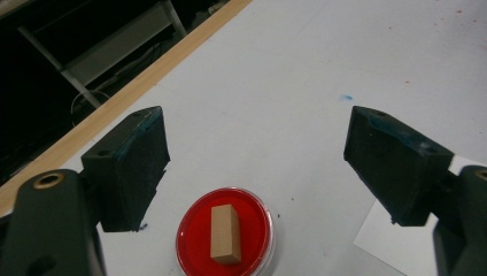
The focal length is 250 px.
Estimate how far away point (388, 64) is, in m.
0.271
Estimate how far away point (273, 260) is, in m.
0.183
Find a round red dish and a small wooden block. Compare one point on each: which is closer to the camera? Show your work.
Round red dish: at (193, 238), depth ≈ 19.7 cm
Small wooden block: at (225, 255), depth ≈ 15.8 cm
Depths: 15.8 < 19.7
Closer to the camera: small wooden block
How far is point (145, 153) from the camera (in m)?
0.087
